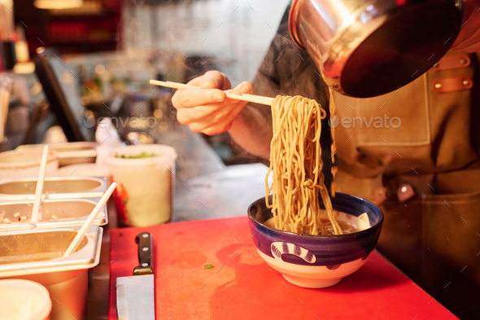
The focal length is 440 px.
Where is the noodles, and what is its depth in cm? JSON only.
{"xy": [298, 167], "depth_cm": 67.0}
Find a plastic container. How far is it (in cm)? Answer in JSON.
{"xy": [143, 183], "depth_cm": 80.2}
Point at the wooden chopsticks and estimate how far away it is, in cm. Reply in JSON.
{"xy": [231, 96], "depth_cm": 68.7}
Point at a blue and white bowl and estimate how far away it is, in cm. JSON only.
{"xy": [318, 248], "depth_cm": 53.6}
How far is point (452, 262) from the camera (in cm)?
83.9
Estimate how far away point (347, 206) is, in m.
0.664
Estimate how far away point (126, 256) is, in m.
0.689
